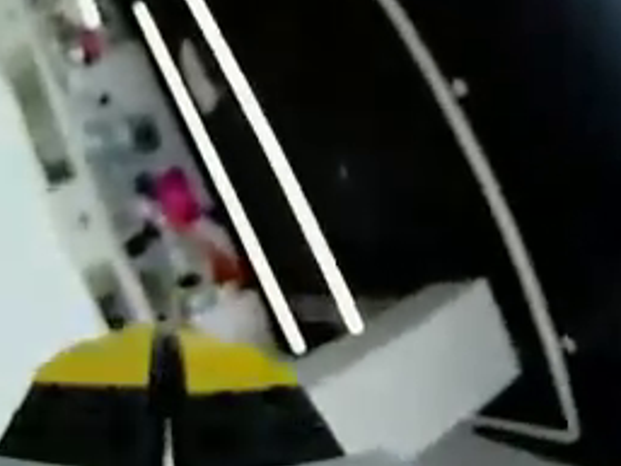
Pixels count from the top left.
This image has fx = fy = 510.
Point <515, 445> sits 3.44 m from the camera.
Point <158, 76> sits 5.10 m from the camera.
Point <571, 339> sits 2.68 m from the camera.
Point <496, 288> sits 3.21 m from the camera.
